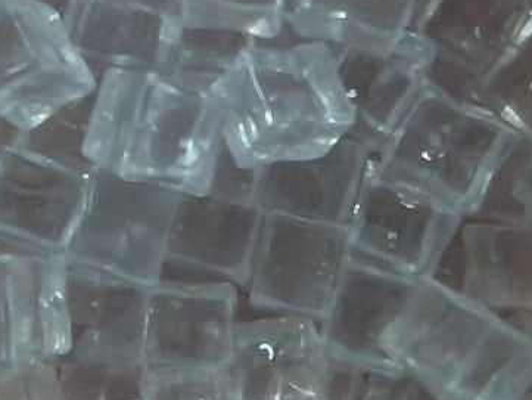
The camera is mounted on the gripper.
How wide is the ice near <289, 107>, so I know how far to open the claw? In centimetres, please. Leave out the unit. 2.6
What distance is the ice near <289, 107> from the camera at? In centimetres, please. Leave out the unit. 15.0
